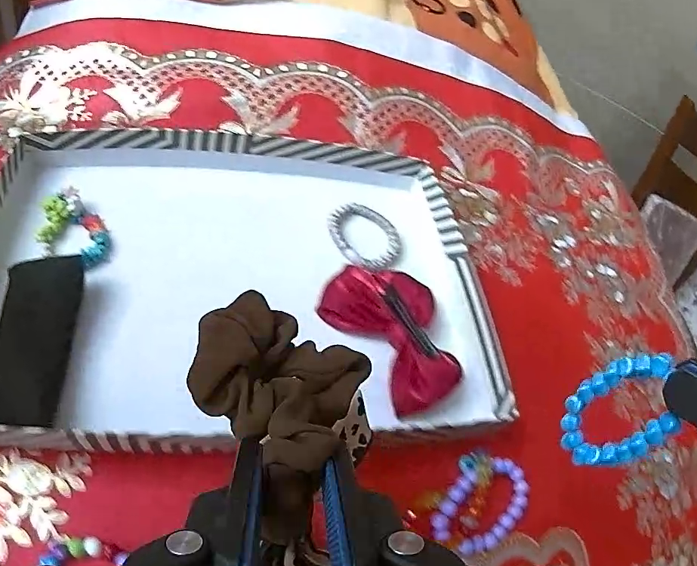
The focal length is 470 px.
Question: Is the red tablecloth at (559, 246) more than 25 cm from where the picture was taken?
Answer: yes

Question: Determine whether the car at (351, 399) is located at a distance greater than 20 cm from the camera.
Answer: This photo doesn't show any car.

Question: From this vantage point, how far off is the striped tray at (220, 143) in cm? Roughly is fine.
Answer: The depth is 34 cm.

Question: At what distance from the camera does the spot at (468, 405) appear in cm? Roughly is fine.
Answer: The camera is 30 cm from the spot at (468, 405).

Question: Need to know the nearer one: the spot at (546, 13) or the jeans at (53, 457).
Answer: This photo doesn't show any jeans.

